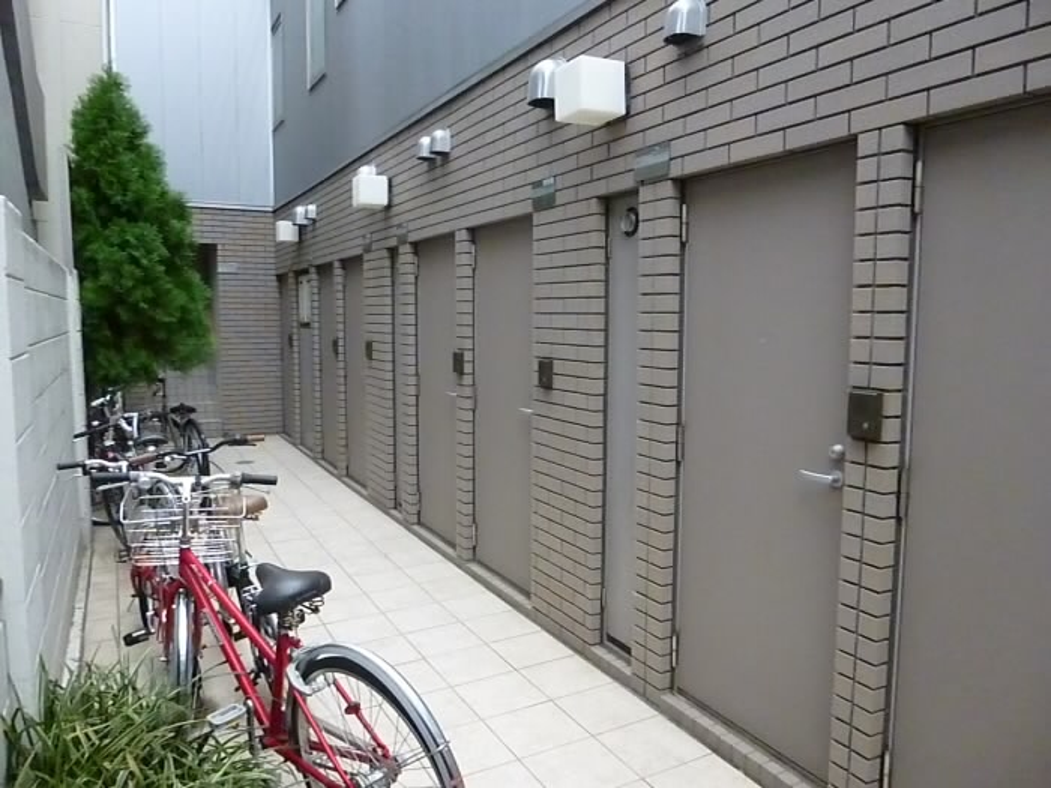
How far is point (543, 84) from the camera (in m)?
3.335
